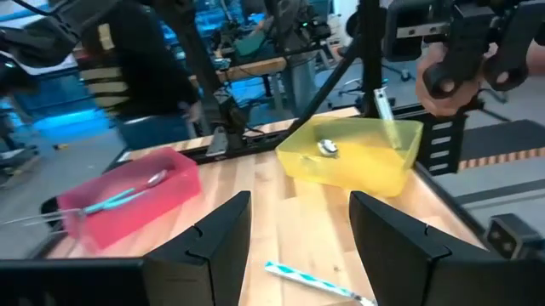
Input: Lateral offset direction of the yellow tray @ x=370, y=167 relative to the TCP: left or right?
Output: Right, as far as I can tell.
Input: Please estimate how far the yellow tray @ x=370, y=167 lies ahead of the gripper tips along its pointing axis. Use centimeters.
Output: About 34.0cm along the axis.
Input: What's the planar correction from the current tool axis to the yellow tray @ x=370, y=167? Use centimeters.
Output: Move 15.0cm to the right and 12.3cm down.
